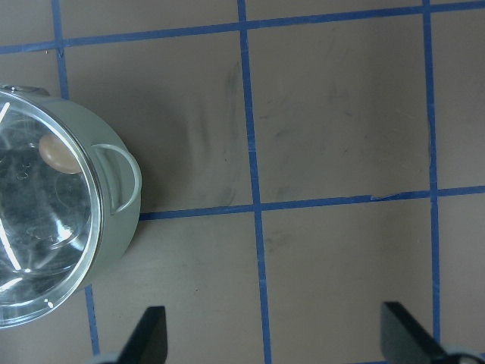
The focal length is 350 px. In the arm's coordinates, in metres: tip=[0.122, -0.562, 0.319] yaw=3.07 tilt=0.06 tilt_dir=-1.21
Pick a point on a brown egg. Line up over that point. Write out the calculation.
Brown egg: pixel (56, 155)
Where the gripper would land: (259, 215)
Error right in the image ≈ -0.235 m
Error up in the image ≈ 0.082 m
Image right, in the arm's axes = (cos(yaw), sin(yaw)) = (cos(3.07), sin(3.07)) = (-0.997, 0.072)
Image up, in the arm's axes = (-sin(yaw), cos(yaw)) = (-0.072, -0.997)
Move = error right × image right + error up × image up = -0.235 × (-0.997, 0.072) + 0.082 × (-0.072, -0.997) = (0.228, -0.099) m
Target = tip + move = (0.122, -0.562) + (0.228, -0.099) = (0.350, -0.661) m
Distance to move = √(0.228² + (-0.099)²) = 0.249 m
Lined up before moving (within 0.02 m)? 0.249 ≥ 0.02, so no
